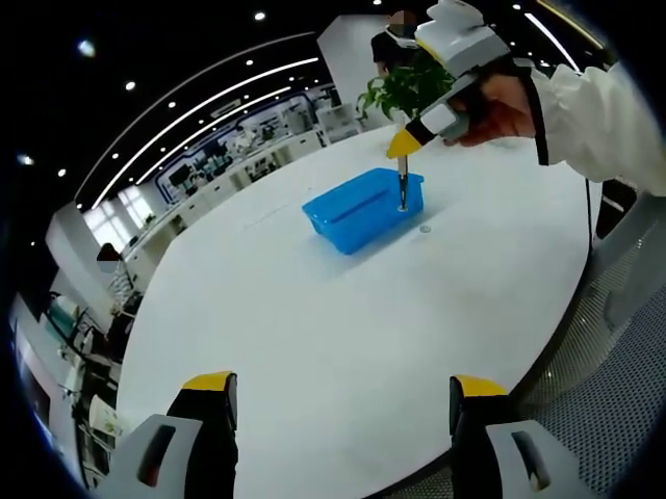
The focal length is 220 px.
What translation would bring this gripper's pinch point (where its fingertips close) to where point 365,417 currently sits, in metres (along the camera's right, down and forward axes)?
(0.013, 0.061, 0.032)

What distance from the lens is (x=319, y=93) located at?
4.26 metres

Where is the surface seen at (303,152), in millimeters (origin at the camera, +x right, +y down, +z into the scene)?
(-512, -1432, 2381)

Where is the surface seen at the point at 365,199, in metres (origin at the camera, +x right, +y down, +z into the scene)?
(0.038, -0.129, 0.389)

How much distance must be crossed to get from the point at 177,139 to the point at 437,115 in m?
6.27

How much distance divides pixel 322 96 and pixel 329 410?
20.342ft

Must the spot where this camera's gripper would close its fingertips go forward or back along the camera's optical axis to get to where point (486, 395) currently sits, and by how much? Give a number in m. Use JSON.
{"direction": "back", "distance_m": 0.046}

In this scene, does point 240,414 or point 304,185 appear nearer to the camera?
point 240,414

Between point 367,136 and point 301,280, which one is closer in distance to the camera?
point 301,280

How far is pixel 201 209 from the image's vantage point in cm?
216.7

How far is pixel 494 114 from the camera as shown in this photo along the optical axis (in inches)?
5.44

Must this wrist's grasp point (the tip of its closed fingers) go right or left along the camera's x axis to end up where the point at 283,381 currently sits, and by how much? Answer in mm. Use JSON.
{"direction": "left", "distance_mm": 65}

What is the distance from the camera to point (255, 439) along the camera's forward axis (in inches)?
5.94

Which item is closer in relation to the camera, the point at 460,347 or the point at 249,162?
the point at 460,347

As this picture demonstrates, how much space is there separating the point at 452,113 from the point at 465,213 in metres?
0.18

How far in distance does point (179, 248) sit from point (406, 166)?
856 mm

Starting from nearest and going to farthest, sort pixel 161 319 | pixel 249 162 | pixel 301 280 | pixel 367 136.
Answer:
pixel 301 280 → pixel 161 319 → pixel 367 136 → pixel 249 162

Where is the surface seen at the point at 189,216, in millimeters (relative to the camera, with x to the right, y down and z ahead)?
(-1896, -642, 2140)

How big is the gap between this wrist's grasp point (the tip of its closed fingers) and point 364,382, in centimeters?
6.9

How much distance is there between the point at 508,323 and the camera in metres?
0.16

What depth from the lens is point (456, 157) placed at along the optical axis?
453 mm

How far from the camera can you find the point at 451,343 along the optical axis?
0.17 meters

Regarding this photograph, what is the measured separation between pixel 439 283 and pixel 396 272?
5.2cm

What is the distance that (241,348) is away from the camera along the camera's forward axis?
240 millimetres

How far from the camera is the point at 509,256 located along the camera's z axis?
0.680 ft

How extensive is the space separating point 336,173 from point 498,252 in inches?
19.82

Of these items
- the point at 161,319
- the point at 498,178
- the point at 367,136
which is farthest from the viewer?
the point at 367,136
